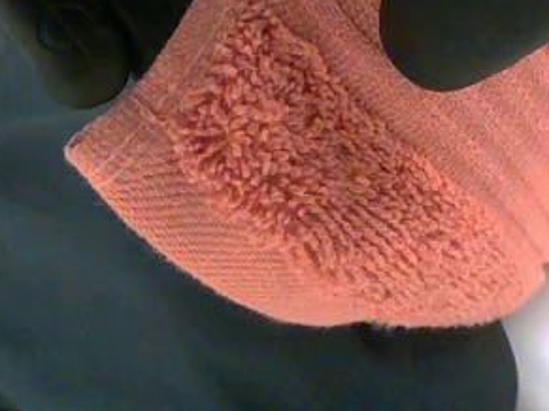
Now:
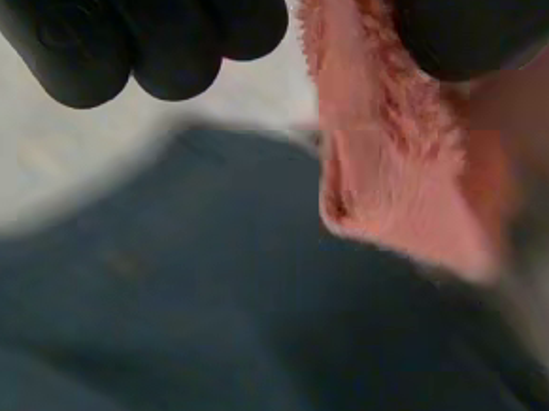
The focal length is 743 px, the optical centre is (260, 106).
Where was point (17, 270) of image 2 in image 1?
out of view
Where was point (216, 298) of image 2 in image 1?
[21, 108]
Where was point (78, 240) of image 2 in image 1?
out of view
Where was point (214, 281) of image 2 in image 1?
[20, 97]
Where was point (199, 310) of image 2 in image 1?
[7, 116]
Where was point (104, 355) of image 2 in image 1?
out of view
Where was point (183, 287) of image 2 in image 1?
out of view
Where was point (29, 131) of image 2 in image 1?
out of view
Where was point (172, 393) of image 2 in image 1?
out of view
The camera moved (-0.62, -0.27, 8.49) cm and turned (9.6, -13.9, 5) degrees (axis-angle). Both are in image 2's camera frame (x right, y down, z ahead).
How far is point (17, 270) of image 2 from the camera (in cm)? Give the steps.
In image 1: out of view, so can't triangulate
Depth ≈ 36.2 cm
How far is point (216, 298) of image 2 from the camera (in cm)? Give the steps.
In image 1: (21, 108)
Lens distortion: small
Corrected for the turn = (21, 108) rotated by (-9.6, 13.9, -5) degrees = (213, 244)
Parallax in y = 244 − 298 = -54 px
Pixels from centre = 244 − 106 = 138 px
Depth = (focal length × move down − pixels from centre × move ahead) ÷ parallax = (743 × (-0.27) − 138 × 8.49) ÷ (-54) = (-200.61 − 1171.62) ÷ (-54) = -1372.23 ÷ (-54) = 25.4 cm
